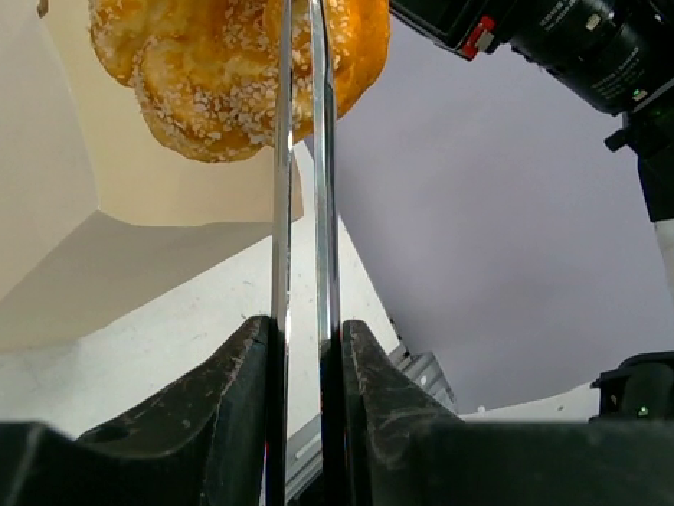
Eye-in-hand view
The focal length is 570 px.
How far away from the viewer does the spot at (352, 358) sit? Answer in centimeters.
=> 11.3
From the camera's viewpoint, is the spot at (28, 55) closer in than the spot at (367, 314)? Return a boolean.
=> True
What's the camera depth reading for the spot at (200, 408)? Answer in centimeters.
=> 8.6
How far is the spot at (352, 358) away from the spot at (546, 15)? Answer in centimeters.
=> 25.1
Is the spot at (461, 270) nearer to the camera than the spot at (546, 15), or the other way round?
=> spot at (546, 15)
